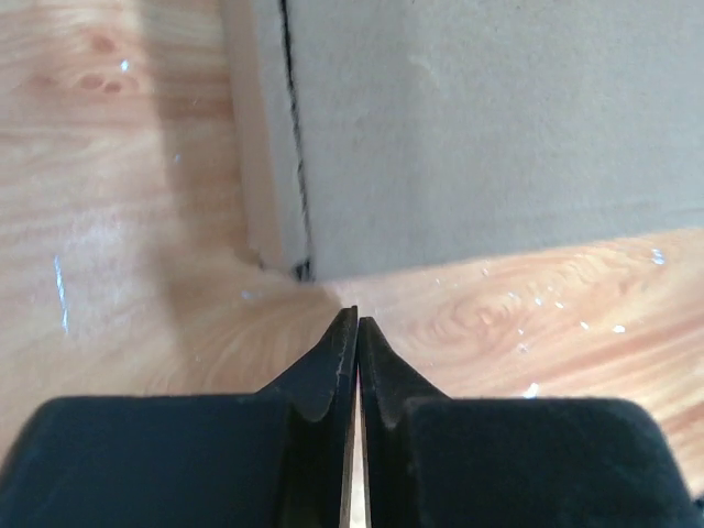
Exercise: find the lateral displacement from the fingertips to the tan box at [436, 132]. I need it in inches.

Right by 0.7in

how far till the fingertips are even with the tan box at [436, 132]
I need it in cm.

Around 0.5cm

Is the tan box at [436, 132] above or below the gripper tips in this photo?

Above

